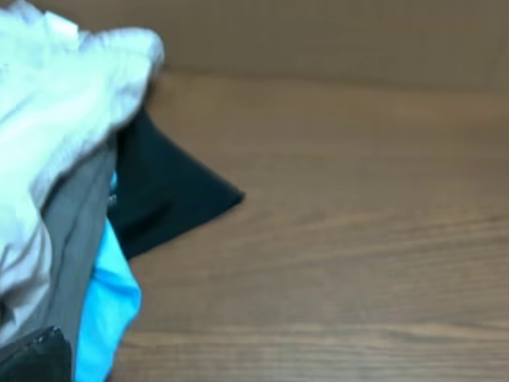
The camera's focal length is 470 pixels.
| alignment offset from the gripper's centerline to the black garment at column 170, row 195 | left 0.114 m and down 0.120 m |
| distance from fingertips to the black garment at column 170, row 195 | 0.348 m |
